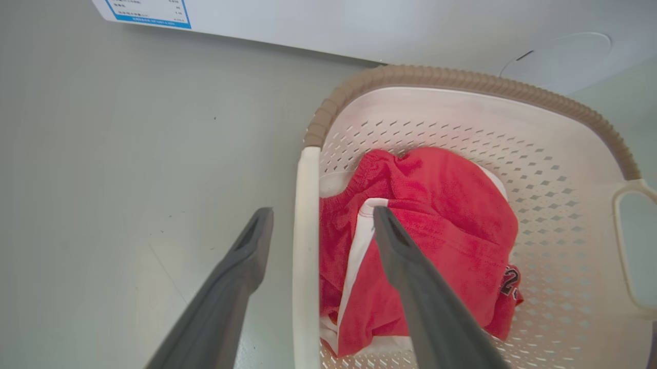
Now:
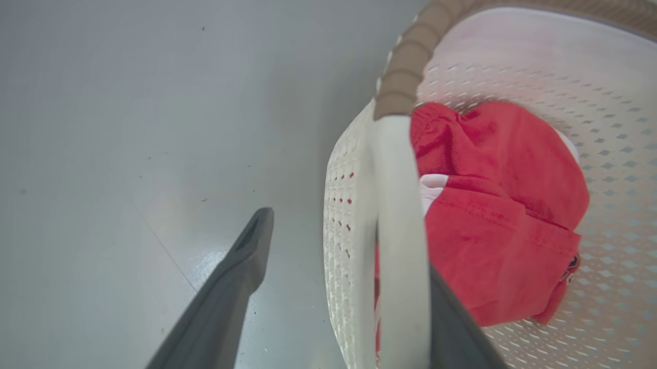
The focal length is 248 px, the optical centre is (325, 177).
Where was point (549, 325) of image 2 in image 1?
[506, 343]
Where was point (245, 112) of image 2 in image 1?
[238, 158]
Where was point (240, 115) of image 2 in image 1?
[235, 160]
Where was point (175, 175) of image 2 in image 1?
[180, 205]
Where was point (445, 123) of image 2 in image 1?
[384, 162]
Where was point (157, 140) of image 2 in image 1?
[169, 178]
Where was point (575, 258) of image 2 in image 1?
[515, 273]
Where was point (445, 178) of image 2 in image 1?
[386, 201]
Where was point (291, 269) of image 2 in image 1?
[270, 287]
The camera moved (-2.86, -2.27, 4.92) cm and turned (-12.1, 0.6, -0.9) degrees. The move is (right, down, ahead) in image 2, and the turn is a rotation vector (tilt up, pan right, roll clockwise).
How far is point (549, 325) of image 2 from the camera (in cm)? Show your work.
Same point in image 1: (506, 343)
Lens distortion: too large to triangulate
Estimated depth ≈ 20.4 cm
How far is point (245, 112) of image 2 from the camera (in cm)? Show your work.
Same point in image 1: (238, 158)
Lens distortion: small
With the camera's turn undone = (238, 158) rotated by (12.1, -0.6, 0.9) degrees = (232, 102)
Parallax in x = 232 − 245 = -13 px
Pixels from centre = 232 − 325 = -93 px
Depth = (focal length × move right − pixels from centre × move ahead) / parallax = (248 × (-2.86) − (-93) × 4.92) / (-13) = (-709.28 − (-457.56)) / (-13) = -251.72 / (-13) = 19.4 cm
